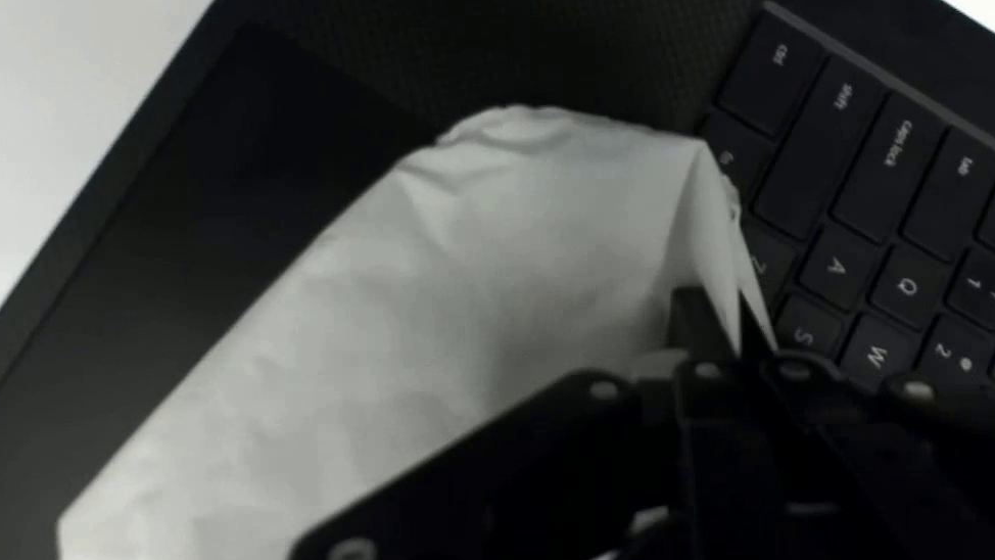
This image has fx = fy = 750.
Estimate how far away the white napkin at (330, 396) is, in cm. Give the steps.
Actual span ≈ 15.6 cm
Endpoints: (58, 552), (721, 173)
Span in the image = √((721 − 58)² + (552 − 173)²) = 764 px
Distance = focal length × actual span / span in the image = 750 × 15.6 / 764 = 15.3 cm
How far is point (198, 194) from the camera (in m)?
0.162
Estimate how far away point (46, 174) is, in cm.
16.1
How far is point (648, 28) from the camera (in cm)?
18.1
